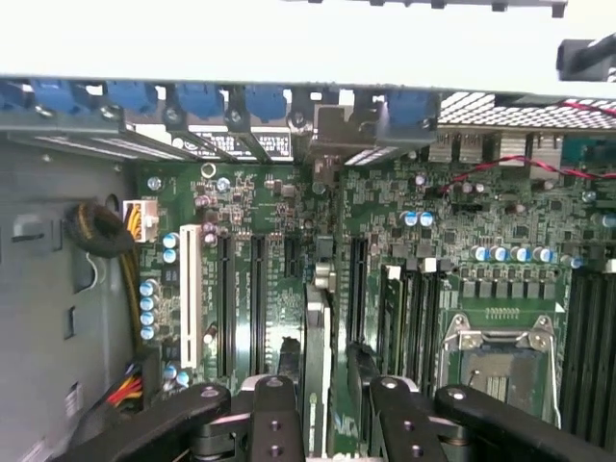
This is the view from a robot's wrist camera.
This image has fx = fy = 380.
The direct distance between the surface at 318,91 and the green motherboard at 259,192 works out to 0.12 metres.
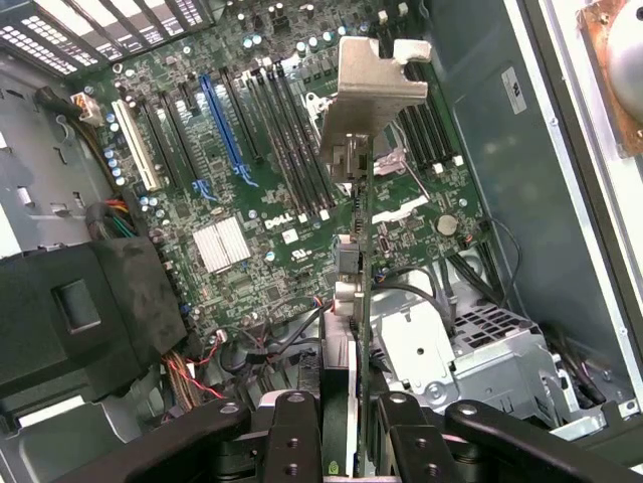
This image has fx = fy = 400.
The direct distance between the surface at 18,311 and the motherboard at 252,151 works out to 0.22 metres.
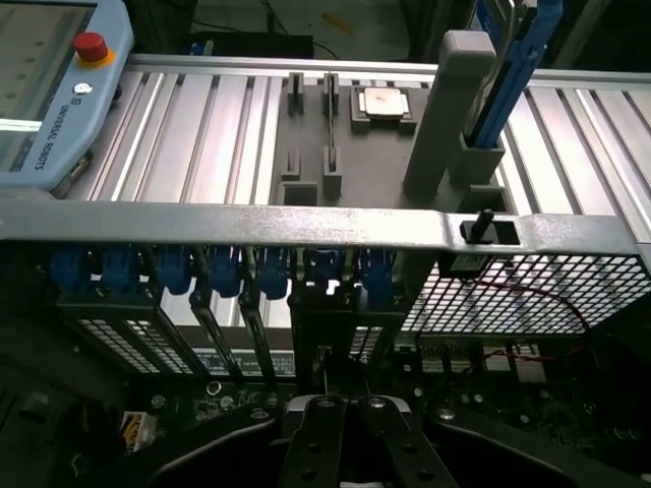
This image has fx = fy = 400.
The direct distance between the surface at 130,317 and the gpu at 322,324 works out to 0.08 metres.
